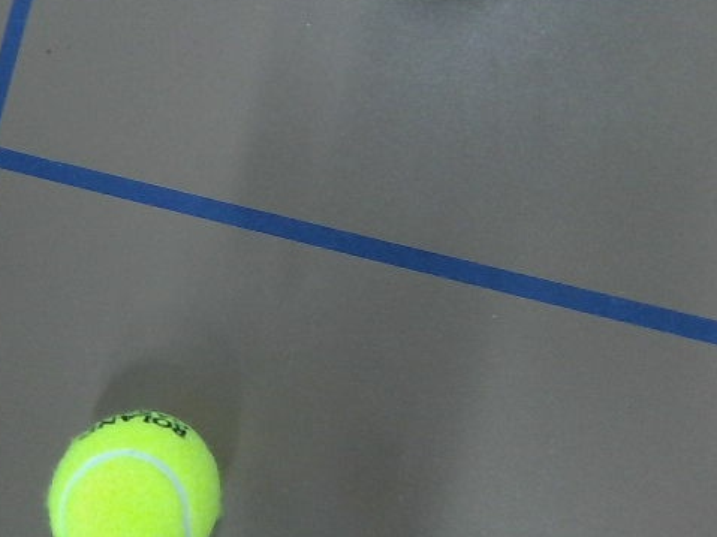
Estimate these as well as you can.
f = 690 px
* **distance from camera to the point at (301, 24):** 32.3 cm
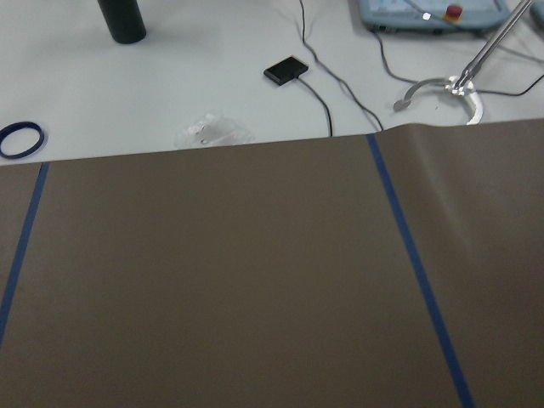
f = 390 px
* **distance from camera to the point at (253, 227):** 38.3 cm
